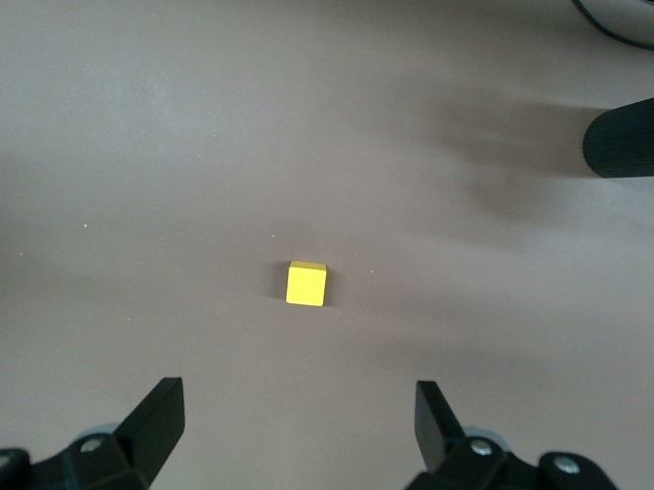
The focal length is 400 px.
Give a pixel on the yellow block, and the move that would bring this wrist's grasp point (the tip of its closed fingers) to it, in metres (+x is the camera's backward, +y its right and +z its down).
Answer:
(306, 284), offset (-0.362, -0.020, -0.010)

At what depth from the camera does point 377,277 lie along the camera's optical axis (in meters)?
0.577

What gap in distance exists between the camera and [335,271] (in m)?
0.574

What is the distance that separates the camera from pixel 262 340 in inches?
23.14

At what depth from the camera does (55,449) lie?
607mm

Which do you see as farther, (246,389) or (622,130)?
(246,389)

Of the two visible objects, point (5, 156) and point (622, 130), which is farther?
point (5, 156)

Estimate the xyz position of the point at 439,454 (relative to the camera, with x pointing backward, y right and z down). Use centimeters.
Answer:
(-11.7, 3.3, 6.2)

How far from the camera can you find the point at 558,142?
0.553 metres

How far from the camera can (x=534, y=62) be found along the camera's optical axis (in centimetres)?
53.7

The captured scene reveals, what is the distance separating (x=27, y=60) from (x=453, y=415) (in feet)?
2.195

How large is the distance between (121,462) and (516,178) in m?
0.578

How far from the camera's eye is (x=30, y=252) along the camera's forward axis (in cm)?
56.1

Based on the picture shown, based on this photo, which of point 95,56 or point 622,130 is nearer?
point 622,130

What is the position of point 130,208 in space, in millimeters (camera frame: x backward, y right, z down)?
(-555, -281, -53)

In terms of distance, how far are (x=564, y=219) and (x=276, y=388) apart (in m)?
0.493

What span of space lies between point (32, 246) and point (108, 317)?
0.147m

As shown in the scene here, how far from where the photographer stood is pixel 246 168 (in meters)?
0.550
